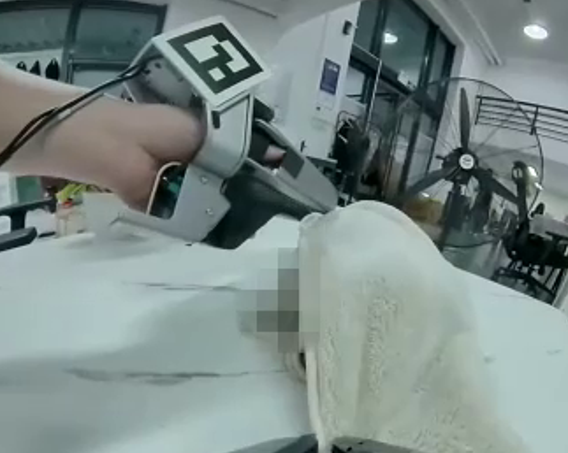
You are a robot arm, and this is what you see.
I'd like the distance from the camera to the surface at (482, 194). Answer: 42 inches
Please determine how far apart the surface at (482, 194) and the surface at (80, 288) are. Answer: 55 inches
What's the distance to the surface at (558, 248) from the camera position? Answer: 60 inches
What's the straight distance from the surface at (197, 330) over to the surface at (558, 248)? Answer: 103 inches
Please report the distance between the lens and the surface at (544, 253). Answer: 62 inches
